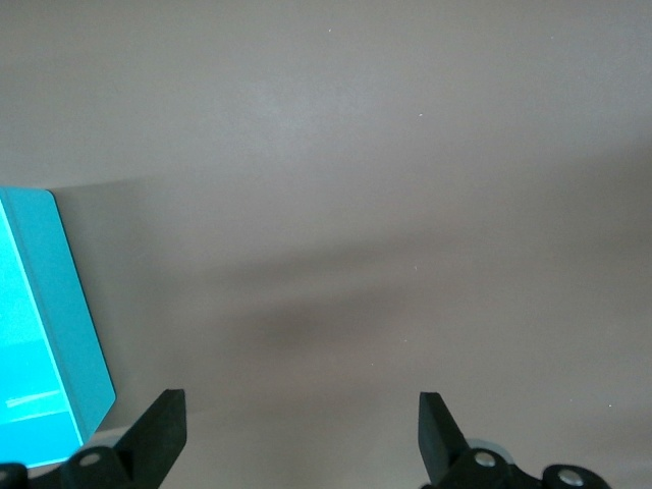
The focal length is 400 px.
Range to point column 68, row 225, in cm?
Around 50.4 centimeters.
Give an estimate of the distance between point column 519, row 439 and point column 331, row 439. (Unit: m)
I get 0.291 meters.
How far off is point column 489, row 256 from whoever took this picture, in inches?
Roughly 21.4 inches.
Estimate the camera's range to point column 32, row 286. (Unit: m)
Roughly 0.417 meters from the viewpoint.
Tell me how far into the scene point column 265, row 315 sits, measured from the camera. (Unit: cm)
54.3 centimeters.
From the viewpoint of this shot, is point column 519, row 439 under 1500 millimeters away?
Yes.
